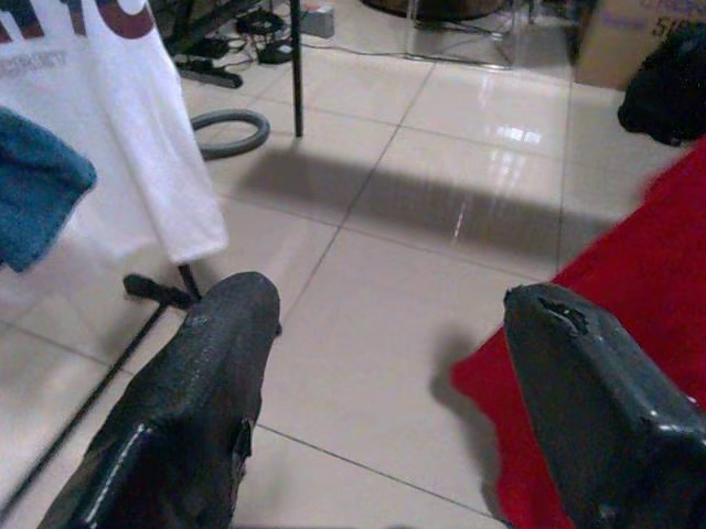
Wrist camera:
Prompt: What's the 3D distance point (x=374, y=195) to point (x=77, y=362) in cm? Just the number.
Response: 76.5

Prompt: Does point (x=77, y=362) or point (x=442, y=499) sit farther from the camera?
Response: point (x=77, y=362)

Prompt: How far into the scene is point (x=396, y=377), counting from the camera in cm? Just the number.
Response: 86.2

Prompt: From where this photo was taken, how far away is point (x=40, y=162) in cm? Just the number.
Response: 39.2

